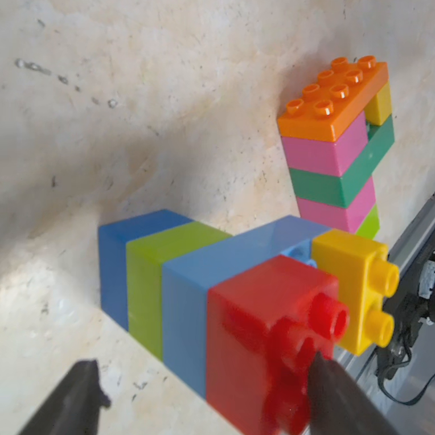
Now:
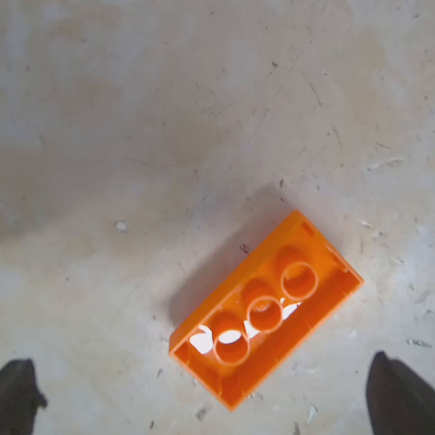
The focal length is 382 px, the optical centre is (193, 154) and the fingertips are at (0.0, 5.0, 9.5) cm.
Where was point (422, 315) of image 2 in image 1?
[34, 28]
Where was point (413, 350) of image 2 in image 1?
[27, 78]
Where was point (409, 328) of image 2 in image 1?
[16, 44]
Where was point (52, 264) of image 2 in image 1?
out of view
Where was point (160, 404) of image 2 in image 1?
out of view
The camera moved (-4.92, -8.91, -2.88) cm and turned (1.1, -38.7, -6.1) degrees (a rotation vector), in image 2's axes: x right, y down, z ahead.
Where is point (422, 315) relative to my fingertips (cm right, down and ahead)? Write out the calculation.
Match in image 1: (34, 28)
Lens distortion: small
Corrected for the turn = (34, 28) rotated by (-1.1, 38.7, 6.1) degrees = (317, 38)
Disparity in y = 38 - 315 = -277 px
Pixels from centre = 38 - 154 = -116 px
Depth = (focal length × move down - pixels from centre × move ahead) / disparity = (382 × (-8.91) - (-116) × (-2.88)) / (-277) = (-3403.62 - 334.08) / (-277) = -3737.7 / (-277) = 13.5 cm
Right of the camera ≈ 8.1 cm
Down from the camera ≈ 5.3 cm
From the fingertips = (right, down, depth) - fingertips = (8.1, 5.3, 13.5) - (0.0, 5.0, 9.5) = (8.1, 0.3, 4.0) cm
If I closed now, would that point be between the fingertips? no
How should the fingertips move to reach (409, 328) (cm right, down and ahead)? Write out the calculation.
Match in image 1: (16, 44)
Lens distortion: small
Corrected for the turn = (16, 44) rotated by (-1.1, 38.7, 6.1) degrees = (298, 55)
Disparity in y = 55 - 328 = -273 px
Pixels from centre = 55 - 154 = -99 px
Depth = (focal length × move down - pixels from centre × move ahead) / disparity = (382 × (-8.91) - (-99) × (-2.88)) / (-273) = (-3403.62 - 285.12) / (-273) = -3688.74 / (-273) = 13.5 cm
Right of the camera ≈ 7.6 cm
Down from the camera ≈ 5.7 cm
From the fingertips = (right, down, depth) - fingertips = (7.6, 5.7, 13.5) - (0.0, 5.0, 9.5) = (7.6, 0.7, 4.0) cm
If I closed now, would that point be between the fingertips? no
